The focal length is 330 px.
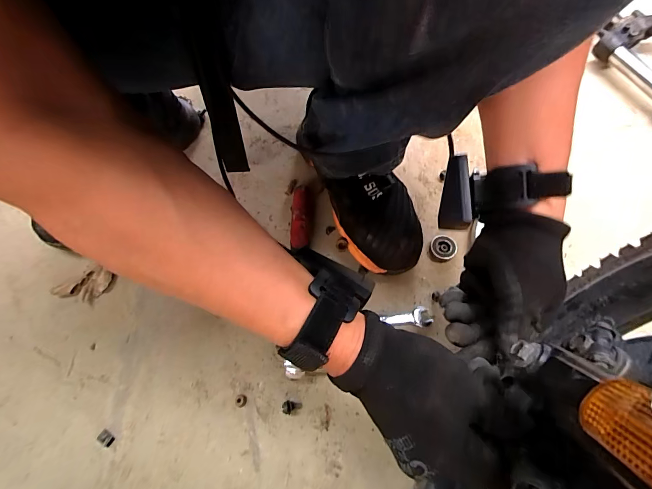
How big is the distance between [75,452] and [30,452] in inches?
1.88

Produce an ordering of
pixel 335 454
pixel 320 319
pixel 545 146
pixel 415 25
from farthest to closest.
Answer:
pixel 335 454 → pixel 545 146 → pixel 320 319 → pixel 415 25

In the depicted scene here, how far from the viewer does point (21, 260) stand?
44.9cm

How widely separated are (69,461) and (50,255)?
0.262 m

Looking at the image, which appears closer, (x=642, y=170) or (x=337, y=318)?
(x=337, y=318)

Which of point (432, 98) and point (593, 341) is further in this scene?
point (593, 341)

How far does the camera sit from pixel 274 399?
373 mm

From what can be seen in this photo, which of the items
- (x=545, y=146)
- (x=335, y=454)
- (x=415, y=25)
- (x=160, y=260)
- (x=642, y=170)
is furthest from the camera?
(x=642, y=170)

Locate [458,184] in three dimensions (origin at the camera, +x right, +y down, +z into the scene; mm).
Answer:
(124, -56, 308)

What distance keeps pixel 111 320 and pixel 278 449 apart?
25.5 centimetres

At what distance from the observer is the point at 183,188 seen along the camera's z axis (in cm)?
18.6

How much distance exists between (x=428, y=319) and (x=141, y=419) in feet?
1.136

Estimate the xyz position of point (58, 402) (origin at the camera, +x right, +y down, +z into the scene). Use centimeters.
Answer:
(-30.1, 17.8, 37.0)

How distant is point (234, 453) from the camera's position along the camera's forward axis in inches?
13.88

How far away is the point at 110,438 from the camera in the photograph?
1.164ft

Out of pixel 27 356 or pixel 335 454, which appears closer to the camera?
pixel 335 454

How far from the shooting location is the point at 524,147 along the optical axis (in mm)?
264

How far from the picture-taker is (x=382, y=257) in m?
0.389

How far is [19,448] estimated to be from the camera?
35.1 centimetres

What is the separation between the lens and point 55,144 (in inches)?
6.13

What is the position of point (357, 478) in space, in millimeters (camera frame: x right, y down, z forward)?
(33, 242, 341)

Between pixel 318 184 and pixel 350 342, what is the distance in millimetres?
318

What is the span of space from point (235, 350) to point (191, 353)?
52mm
